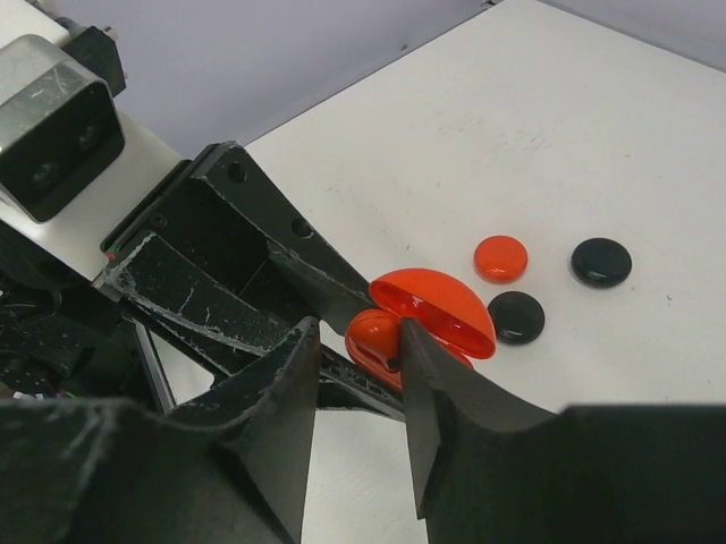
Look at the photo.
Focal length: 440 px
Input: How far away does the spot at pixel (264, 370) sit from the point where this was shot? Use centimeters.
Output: 9.7 cm
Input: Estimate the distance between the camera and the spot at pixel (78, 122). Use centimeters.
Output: 13.1 cm
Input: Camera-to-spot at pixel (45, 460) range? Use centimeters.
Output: 3.2 cm
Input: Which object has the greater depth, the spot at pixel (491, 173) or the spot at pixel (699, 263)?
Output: the spot at pixel (491, 173)
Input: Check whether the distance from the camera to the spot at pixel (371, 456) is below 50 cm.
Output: yes
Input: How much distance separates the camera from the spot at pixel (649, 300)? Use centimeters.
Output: 37.7 cm
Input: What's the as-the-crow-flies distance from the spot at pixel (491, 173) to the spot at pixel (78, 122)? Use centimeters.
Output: 43.3 cm
